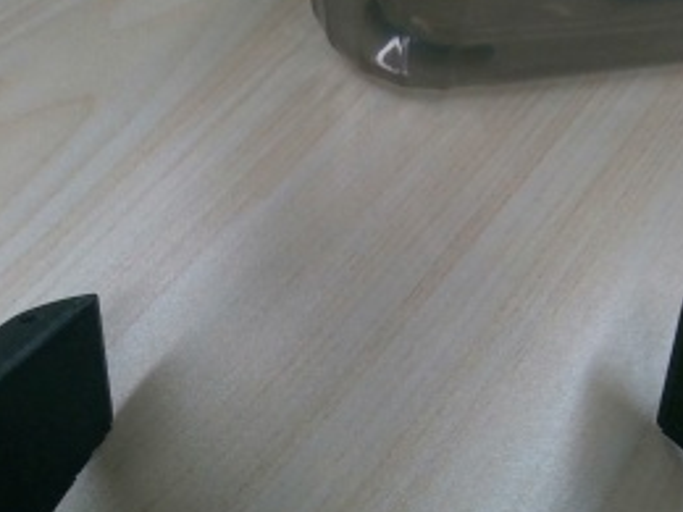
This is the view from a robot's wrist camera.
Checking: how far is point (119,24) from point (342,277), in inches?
3.4 in
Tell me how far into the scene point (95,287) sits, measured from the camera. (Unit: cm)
10.9 cm
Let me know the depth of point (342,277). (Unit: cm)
11.1 cm
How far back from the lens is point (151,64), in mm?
135 mm
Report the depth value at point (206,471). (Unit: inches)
3.7 in
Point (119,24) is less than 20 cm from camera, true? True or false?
true
